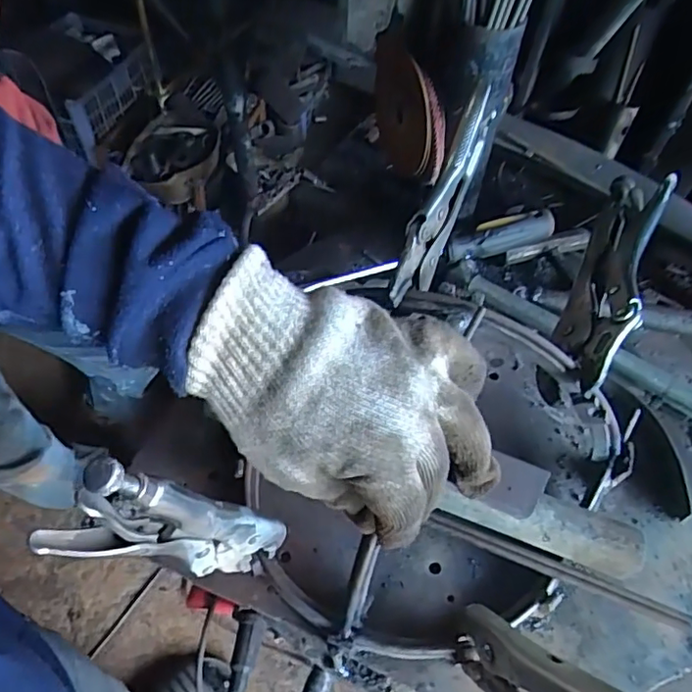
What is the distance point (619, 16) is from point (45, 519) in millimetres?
1282

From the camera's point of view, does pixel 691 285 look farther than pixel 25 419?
No

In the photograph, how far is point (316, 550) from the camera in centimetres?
38.0

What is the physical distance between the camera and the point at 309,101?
1.998 meters

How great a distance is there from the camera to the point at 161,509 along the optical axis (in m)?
0.238

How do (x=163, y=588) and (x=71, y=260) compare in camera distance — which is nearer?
(x=71, y=260)

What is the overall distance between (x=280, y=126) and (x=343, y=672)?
1.743 metres

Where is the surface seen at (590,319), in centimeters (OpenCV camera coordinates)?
(16.1, -1.8, 37.9)

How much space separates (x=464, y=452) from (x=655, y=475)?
211mm

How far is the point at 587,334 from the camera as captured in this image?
1.215 ft

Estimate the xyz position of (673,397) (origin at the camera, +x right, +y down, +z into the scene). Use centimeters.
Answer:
(25.1, 3.9, 44.2)

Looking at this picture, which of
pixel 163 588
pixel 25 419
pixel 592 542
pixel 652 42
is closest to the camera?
pixel 592 542

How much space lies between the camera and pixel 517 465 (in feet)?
1.030

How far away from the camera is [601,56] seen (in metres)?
0.604

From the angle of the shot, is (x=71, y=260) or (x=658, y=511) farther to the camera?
(x=658, y=511)

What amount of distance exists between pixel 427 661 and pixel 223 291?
252mm

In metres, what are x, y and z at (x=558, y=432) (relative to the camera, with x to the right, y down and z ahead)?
(0.162, 0.066, 0.441)

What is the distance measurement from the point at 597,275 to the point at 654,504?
16.6cm

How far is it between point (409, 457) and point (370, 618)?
15.8cm

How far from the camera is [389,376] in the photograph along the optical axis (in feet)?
0.825

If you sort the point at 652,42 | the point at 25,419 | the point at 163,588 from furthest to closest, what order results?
the point at 163,588 → the point at 25,419 → the point at 652,42

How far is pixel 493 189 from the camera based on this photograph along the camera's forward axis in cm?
69.5

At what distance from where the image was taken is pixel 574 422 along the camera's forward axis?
447 millimetres
